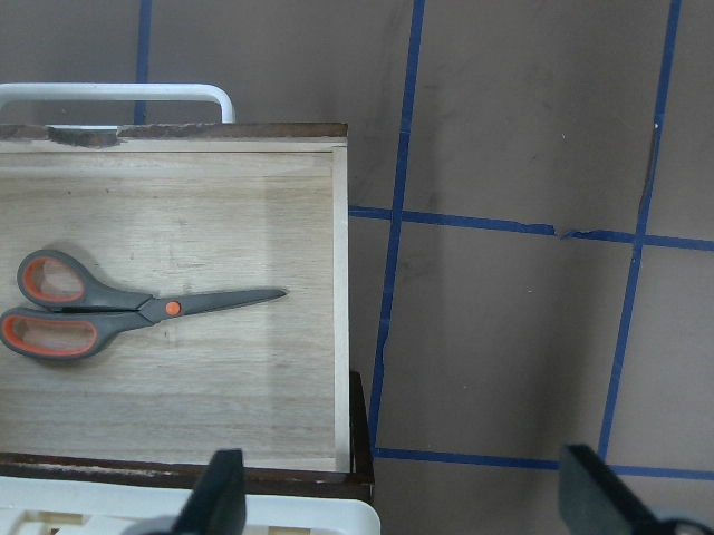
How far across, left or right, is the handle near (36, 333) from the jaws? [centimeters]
24.6 cm left to line up with the handle near (36, 333).
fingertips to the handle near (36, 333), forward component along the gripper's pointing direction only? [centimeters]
21.3 cm along the approach axis.
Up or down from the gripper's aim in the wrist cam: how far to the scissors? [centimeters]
Nudge it 0.7 cm up.
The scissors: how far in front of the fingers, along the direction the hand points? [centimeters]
Looks like 21.4 cm.
